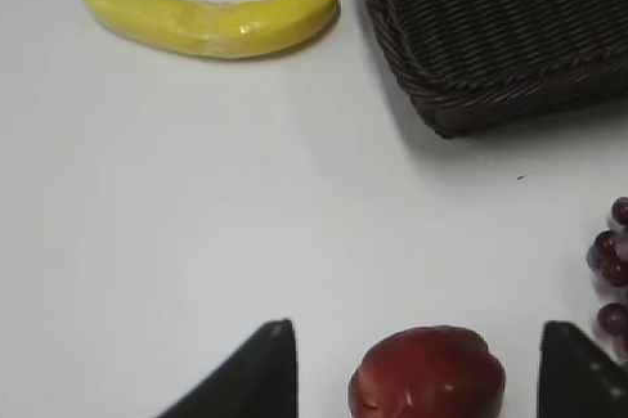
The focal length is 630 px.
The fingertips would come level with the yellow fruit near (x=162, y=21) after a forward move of 0.351 m.
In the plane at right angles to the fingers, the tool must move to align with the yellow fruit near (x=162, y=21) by 0.173 m left and 0.034 m up.
